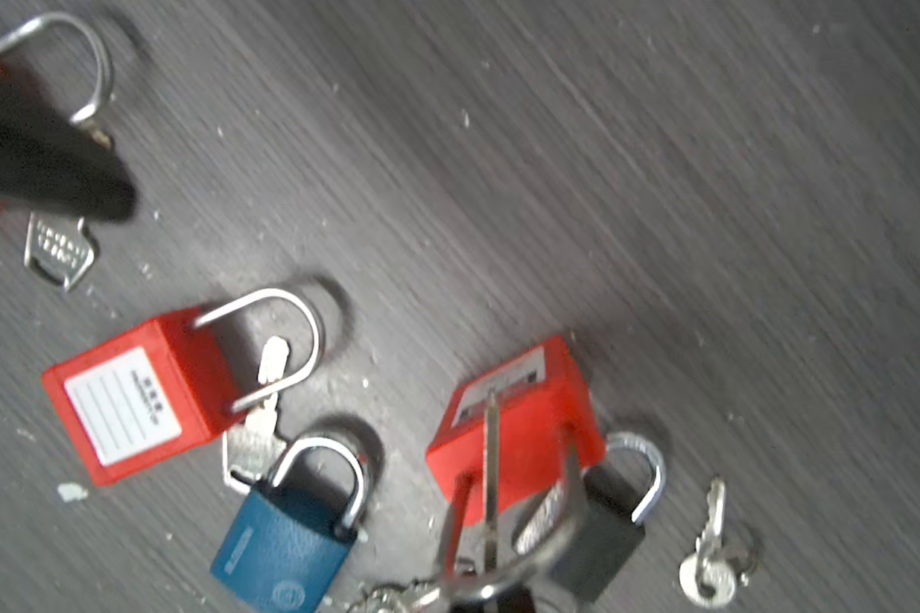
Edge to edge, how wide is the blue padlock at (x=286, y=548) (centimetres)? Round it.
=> 4 centimetres
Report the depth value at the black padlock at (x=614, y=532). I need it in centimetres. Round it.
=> 15 centimetres
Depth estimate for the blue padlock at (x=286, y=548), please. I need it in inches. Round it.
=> 6 inches
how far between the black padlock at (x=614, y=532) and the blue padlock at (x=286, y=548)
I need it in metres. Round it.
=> 0.10 metres
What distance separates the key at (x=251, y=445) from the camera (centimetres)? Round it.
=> 17 centimetres
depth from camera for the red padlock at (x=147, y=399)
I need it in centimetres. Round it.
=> 15 centimetres
